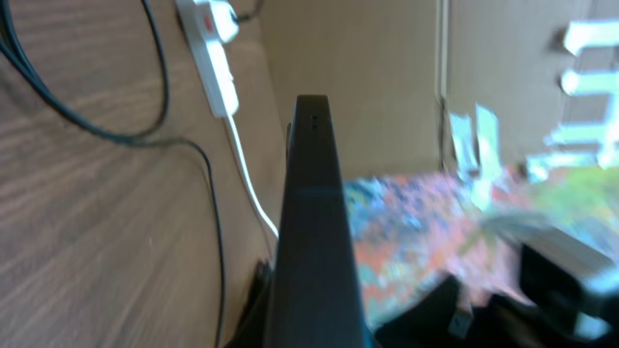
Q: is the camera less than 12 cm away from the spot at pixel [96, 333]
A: No.
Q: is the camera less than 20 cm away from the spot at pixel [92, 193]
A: No.
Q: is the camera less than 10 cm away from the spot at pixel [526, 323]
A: No.
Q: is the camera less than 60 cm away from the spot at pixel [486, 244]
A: No.
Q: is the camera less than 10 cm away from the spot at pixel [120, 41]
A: No.
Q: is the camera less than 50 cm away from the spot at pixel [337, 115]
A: No.
